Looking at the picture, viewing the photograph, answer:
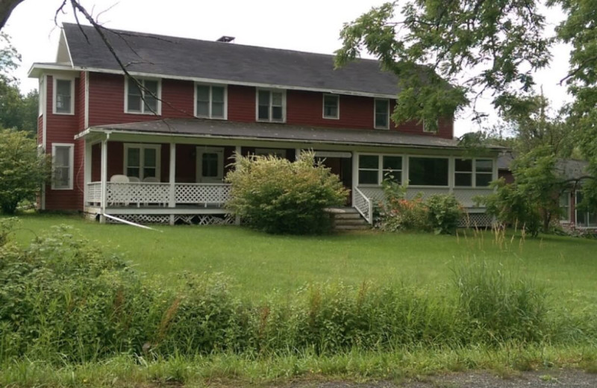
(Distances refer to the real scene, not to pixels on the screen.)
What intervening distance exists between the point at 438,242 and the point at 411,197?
257 inches

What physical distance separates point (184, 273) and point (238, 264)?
4618mm

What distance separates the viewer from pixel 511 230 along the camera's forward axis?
84.7 ft

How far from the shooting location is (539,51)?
60.3 feet

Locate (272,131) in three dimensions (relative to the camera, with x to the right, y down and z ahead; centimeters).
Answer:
(-103, -249, 2370)

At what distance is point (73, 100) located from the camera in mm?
24266

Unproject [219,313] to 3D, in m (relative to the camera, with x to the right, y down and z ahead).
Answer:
(-0.84, 1.25, 6.23)

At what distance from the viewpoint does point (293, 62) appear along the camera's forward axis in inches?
1119

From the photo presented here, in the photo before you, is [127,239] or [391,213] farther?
[391,213]

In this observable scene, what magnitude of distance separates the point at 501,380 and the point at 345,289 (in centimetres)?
225

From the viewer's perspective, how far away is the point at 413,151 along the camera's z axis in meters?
25.2

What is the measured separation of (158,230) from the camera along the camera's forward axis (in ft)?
60.3

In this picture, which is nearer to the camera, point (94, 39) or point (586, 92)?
point (586, 92)

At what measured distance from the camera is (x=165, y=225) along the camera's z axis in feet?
66.8

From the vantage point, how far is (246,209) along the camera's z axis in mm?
19453

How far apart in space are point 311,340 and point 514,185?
47.4 feet

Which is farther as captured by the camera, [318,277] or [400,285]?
[318,277]

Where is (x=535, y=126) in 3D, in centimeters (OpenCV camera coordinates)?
(1538, -438, 3844)

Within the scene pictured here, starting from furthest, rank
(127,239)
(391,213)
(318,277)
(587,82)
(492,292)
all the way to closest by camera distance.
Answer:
(391,213) → (587,82) → (127,239) → (318,277) → (492,292)

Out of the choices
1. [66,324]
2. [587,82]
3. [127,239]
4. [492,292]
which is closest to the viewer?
[66,324]

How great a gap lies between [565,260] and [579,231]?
18.0m

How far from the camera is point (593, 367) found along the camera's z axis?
546 centimetres

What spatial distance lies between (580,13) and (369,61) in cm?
1455
